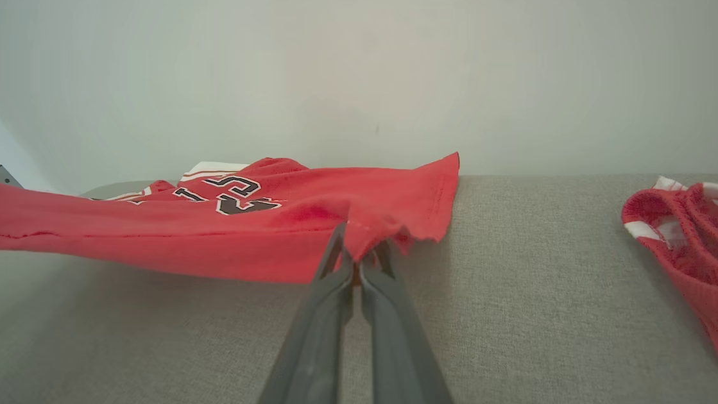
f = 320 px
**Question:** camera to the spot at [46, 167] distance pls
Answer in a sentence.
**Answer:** The camera sees the spot at [46, 167] at a depth of 909 millimeters.

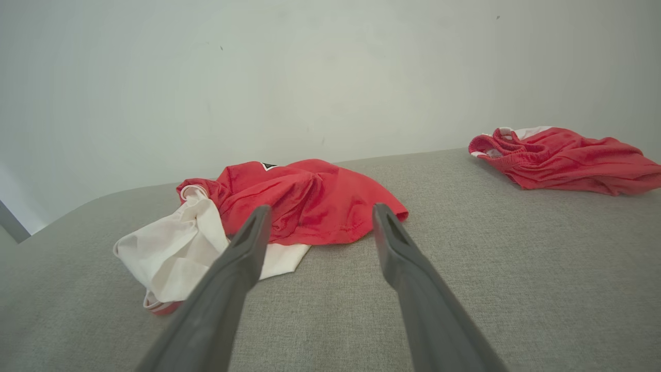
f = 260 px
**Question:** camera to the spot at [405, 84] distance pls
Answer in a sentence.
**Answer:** The camera sees the spot at [405, 84] at a depth of 565 millimeters.

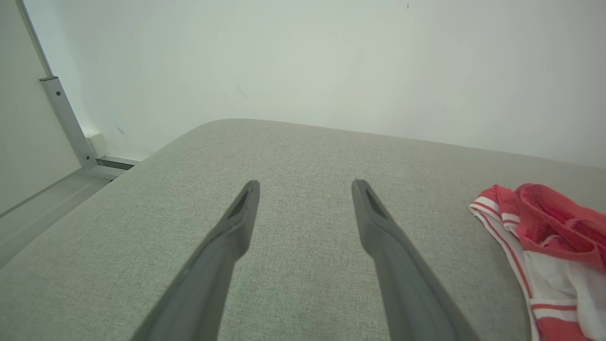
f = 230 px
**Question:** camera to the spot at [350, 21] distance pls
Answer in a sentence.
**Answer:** The camera sees the spot at [350, 21] at a depth of 539 millimeters.

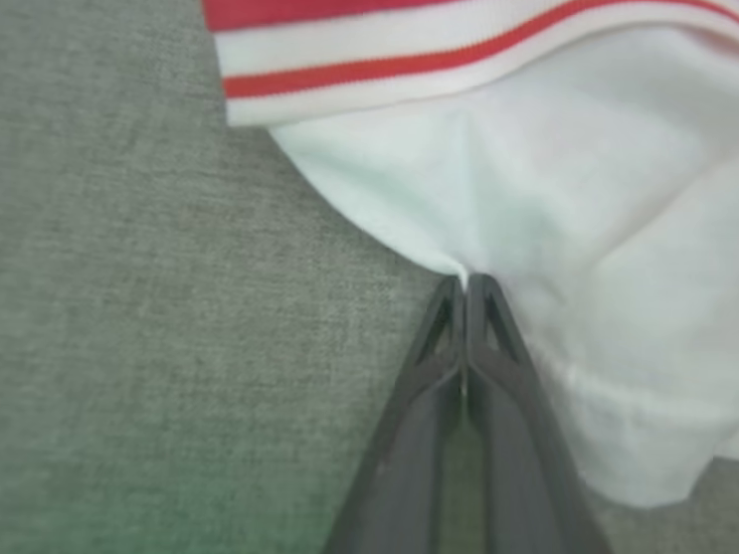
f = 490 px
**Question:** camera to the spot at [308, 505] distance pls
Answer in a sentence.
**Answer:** The camera sees the spot at [308, 505] at a depth of 88 millimeters.

